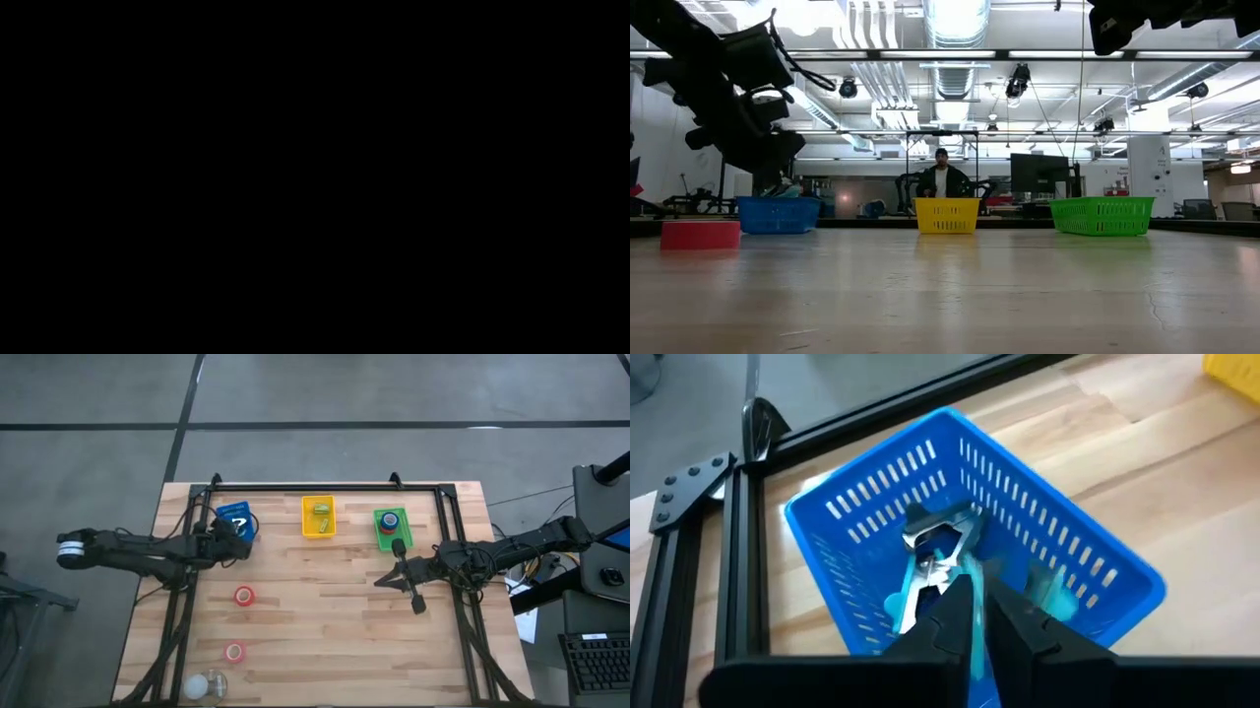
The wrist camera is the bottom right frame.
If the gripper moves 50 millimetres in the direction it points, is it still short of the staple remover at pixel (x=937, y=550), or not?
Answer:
Yes
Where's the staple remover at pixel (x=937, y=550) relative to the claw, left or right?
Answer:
Left
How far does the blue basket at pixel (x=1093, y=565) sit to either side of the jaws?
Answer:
53 millimetres right
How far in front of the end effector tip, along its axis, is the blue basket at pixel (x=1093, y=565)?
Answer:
29 millimetres
